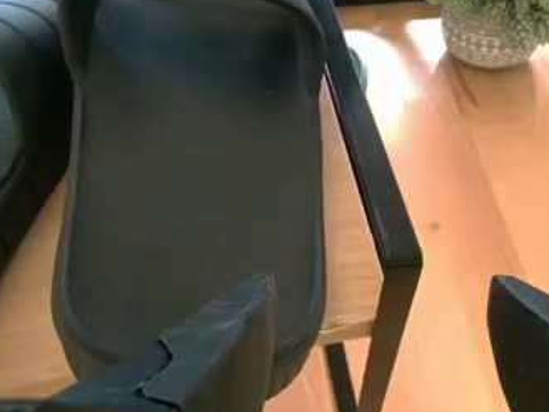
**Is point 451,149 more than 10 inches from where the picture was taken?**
yep

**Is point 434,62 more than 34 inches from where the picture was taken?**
nope

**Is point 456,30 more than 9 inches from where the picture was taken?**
yep

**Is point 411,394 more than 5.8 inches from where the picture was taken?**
yep

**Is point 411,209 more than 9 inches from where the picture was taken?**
yep

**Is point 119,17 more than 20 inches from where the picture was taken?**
nope

